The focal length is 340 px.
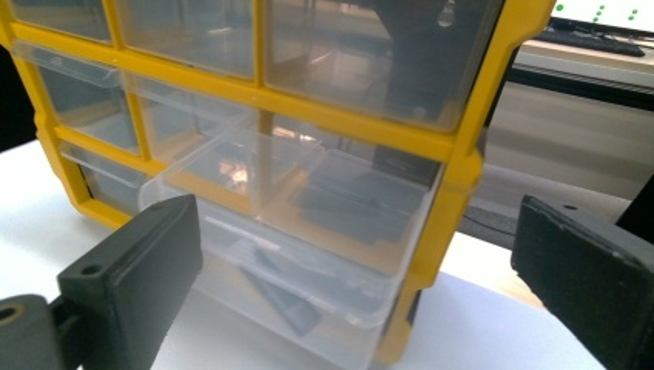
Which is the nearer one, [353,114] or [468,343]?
[353,114]

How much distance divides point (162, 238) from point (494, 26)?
15.3 centimetres

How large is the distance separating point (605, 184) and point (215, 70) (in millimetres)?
1597

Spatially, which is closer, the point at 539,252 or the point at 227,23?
the point at 539,252

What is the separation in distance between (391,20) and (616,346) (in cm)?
14.9

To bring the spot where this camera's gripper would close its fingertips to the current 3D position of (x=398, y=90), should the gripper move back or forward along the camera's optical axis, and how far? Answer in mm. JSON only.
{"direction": "forward", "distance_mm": 64}

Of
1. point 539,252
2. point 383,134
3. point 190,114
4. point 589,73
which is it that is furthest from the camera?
point 589,73

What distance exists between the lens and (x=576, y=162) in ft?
4.287

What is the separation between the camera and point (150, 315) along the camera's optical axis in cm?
7.0

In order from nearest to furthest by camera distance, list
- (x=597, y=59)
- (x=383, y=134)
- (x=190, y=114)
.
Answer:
(x=383, y=134) → (x=190, y=114) → (x=597, y=59)

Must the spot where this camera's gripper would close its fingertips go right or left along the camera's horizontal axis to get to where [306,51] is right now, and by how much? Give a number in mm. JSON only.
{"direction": "left", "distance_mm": 20}

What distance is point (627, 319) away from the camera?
6.4 cm

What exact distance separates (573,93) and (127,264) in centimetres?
109.6

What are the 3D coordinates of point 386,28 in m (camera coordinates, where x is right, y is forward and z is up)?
(0.029, 0.164, 0.077)

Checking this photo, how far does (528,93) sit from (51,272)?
4.711ft

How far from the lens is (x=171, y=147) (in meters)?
0.276

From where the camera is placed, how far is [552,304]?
0.081 metres

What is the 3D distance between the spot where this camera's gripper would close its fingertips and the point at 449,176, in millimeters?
85

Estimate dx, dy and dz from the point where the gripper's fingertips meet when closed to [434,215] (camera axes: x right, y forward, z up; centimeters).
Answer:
(5.3, 7.9, -1.1)

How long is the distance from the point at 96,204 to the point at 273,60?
31.4 centimetres

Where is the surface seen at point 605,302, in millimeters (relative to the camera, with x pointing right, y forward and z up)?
(57, 68, -24)

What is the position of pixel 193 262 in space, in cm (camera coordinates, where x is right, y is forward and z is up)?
(-3.6, 9.0, -2.1)

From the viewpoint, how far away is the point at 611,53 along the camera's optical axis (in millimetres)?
1144

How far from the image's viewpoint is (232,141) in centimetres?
21.2

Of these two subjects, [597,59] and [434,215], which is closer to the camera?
[434,215]

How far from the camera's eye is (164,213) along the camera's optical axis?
0.081m

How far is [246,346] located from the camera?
0.291 meters
